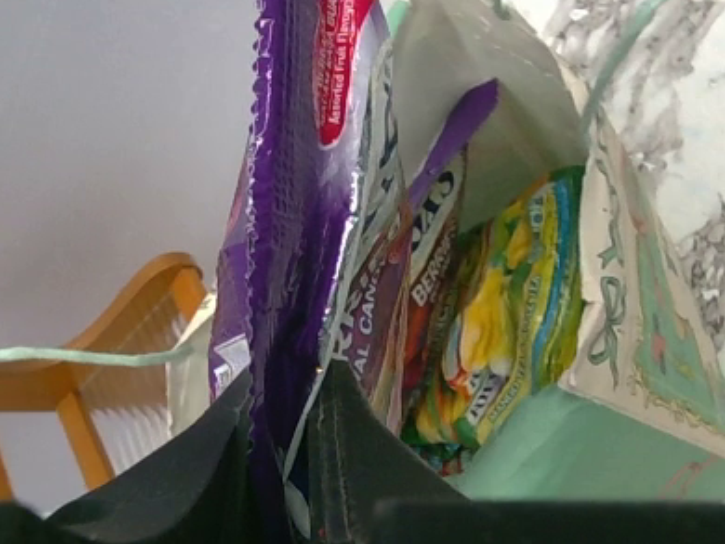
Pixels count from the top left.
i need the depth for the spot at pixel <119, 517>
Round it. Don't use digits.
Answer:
seven centimetres
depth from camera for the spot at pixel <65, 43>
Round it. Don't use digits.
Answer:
forty-four centimetres
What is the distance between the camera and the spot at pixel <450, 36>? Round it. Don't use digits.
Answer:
twenty-nine centimetres
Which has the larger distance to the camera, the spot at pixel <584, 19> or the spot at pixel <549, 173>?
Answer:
the spot at pixel <584, 19>
